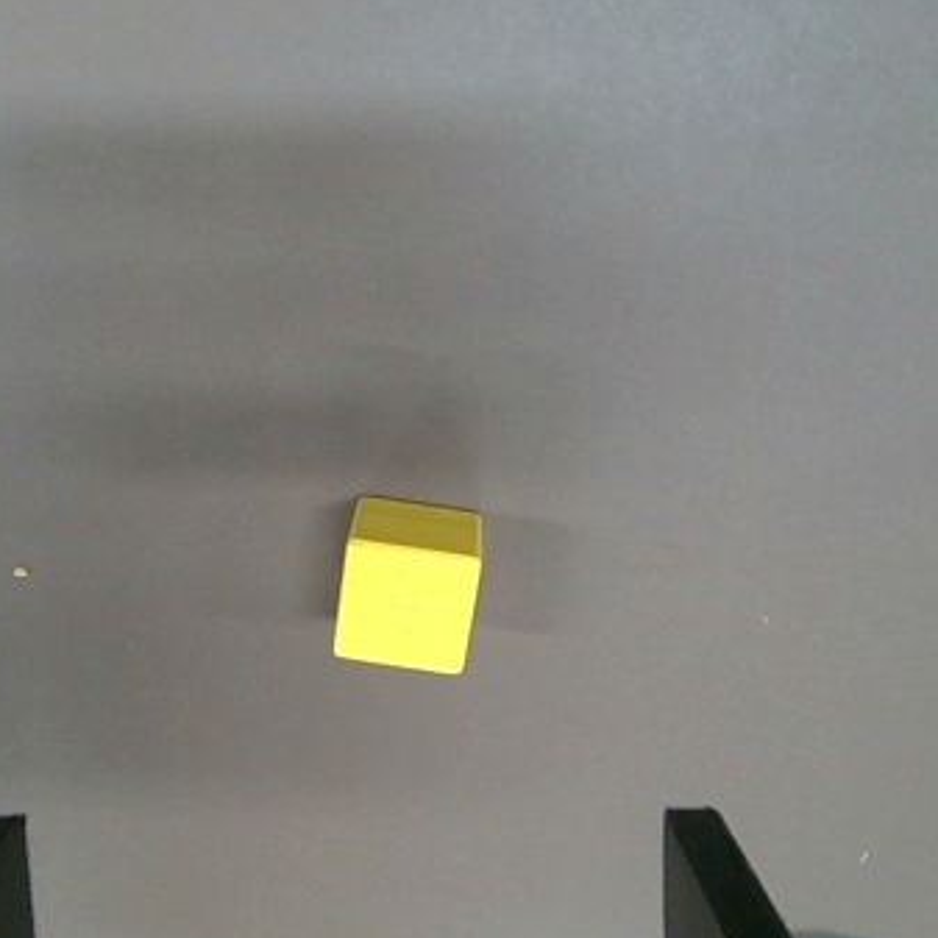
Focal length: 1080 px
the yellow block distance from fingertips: 9 in
